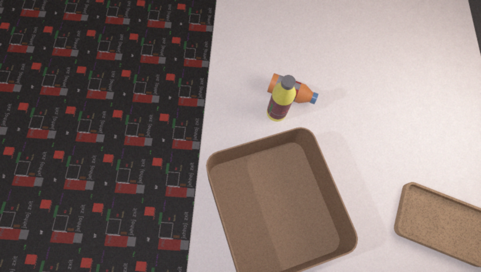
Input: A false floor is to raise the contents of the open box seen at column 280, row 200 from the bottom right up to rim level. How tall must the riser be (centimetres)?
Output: 9.8 cm.
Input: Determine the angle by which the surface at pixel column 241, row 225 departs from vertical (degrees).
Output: 90°.
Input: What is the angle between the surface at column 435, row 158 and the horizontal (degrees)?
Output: 0°.
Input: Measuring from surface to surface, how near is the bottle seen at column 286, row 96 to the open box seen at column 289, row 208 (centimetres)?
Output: 5.9 cm.
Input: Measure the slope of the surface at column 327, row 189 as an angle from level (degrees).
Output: 90°.
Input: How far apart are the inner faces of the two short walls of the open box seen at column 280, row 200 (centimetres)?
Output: 27.4 cm.
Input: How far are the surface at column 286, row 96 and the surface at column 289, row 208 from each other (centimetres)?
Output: 26.4 cm.
